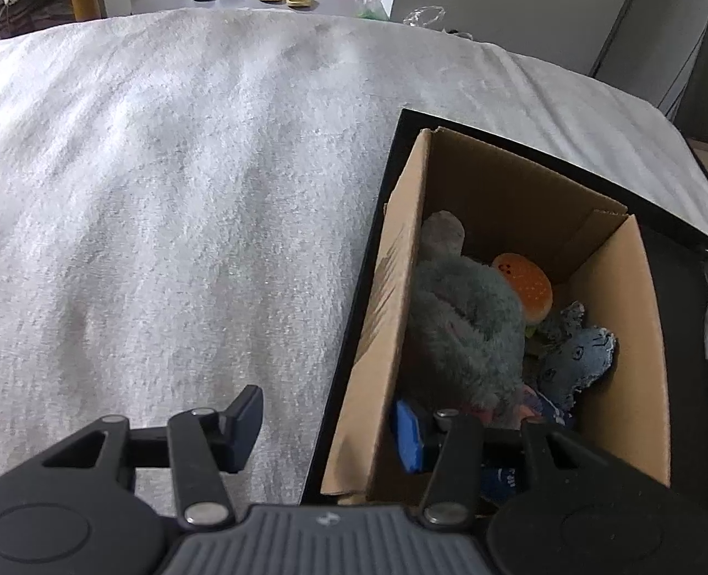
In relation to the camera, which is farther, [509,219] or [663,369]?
[509,219]

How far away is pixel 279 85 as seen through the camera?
0.380 metres

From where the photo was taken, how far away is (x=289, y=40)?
0.440 m

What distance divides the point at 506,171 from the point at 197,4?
1839 mm

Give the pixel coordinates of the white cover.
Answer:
[139,205]

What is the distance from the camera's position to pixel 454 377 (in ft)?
0.533

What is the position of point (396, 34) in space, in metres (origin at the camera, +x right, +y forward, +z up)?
(0.064, 0.478, 0.343)

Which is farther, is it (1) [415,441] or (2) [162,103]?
(2) [162,103]

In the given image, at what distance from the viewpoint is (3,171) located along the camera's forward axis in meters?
0.276

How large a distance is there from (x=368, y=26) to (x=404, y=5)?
91.7 cm

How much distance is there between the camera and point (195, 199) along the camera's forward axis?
27.7 centimetres

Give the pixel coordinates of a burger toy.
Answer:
[524,285]

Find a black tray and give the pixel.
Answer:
(684,244)

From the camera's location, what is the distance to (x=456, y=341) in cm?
16.7

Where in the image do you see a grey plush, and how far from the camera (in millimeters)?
(464, 326), 175 millimeters

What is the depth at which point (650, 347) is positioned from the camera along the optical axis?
0.545 feet

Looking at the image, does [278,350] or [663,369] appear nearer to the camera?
[663,369]

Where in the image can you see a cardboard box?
(376, 337)

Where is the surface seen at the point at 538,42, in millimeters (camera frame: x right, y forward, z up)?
(712, 1224, 921)

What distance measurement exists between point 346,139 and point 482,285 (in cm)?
20.6

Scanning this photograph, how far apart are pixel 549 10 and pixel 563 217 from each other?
1.433 metres

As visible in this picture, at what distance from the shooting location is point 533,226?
0.236 meters

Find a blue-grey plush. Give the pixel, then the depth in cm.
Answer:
(576, 359), 20.1 cm
